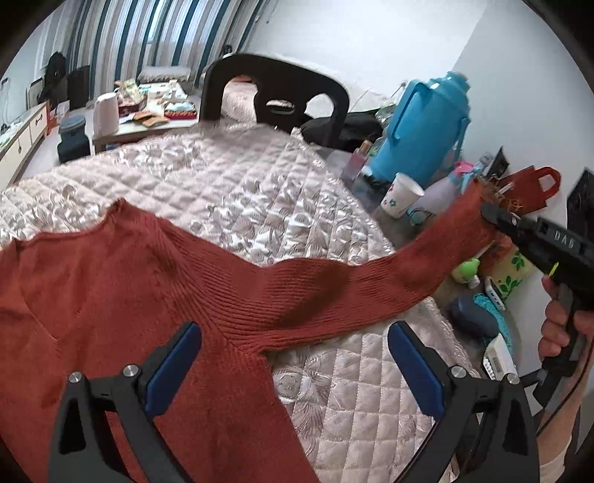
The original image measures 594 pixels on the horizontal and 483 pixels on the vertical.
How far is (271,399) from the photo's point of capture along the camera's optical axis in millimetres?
145

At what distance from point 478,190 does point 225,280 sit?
28.2 cm

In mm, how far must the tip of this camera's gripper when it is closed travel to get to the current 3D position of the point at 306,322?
73

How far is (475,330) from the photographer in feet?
0.934

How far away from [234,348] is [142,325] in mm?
74

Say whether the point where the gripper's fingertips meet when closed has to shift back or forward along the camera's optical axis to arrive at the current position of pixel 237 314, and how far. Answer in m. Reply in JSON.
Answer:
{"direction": "forward", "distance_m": 0.046}

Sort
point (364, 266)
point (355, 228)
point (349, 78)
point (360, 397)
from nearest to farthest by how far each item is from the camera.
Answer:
point (360, 397)
point (364, 266)
point (355, 228)
point (349, 78)

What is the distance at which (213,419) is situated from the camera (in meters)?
0.121

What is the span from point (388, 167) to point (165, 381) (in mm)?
548

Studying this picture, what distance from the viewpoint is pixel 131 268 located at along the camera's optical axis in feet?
0.522

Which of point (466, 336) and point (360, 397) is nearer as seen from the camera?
point (360, 397)

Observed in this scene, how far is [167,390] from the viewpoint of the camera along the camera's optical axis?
6.6cm

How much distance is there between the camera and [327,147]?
0.583m

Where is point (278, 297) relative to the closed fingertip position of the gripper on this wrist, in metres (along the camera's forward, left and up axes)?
(0.061, 0.012, 0.000)

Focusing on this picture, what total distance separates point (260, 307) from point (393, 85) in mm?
2073

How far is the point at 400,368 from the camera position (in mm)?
89

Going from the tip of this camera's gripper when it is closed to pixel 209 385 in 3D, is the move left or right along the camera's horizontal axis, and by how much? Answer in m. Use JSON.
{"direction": "left", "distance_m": 0.059}

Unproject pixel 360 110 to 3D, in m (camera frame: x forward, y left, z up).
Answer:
(1.474, -0.530, 1.141)

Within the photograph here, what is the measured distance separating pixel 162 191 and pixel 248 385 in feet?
0.794

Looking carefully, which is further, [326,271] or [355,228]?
[355,228]

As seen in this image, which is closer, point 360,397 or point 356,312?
point 360,397

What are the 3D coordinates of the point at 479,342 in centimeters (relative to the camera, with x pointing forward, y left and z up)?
(29.5, -34.8, -16.1)

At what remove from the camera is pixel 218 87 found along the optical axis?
0.326m

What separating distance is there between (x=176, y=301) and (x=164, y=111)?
1.353 metres

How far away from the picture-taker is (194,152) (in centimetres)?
32.1

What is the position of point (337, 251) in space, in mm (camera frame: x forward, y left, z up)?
(288, -57, 6)

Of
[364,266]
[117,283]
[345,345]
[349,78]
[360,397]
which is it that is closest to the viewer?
[117,283]
